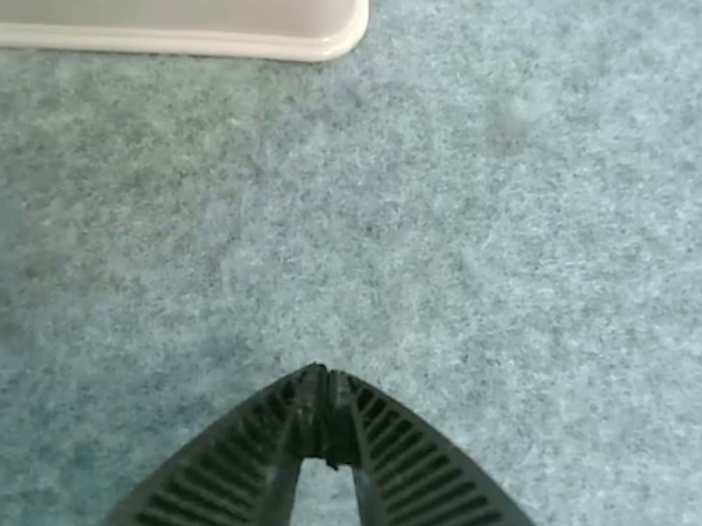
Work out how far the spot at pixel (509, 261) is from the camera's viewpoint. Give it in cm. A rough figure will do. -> 17 centimeters
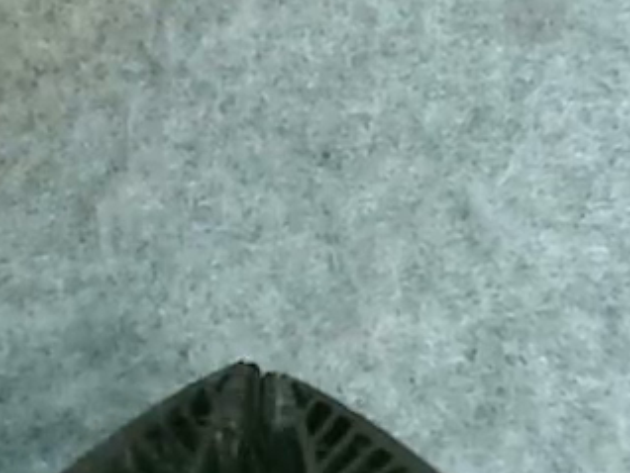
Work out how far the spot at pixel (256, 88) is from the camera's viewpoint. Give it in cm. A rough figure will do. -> 17 centimeters
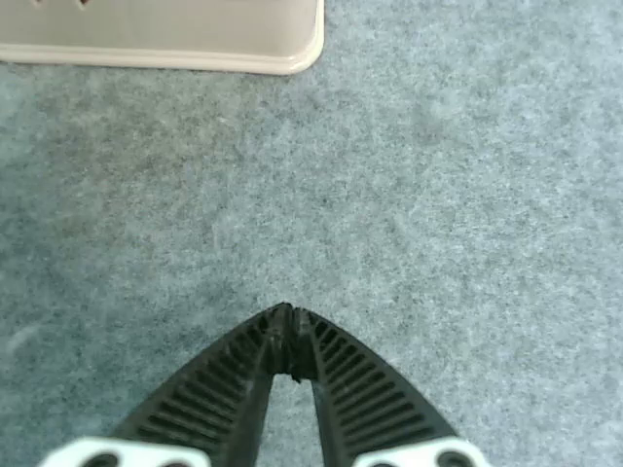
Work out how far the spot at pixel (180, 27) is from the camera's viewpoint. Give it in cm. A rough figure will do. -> 16 centimeters
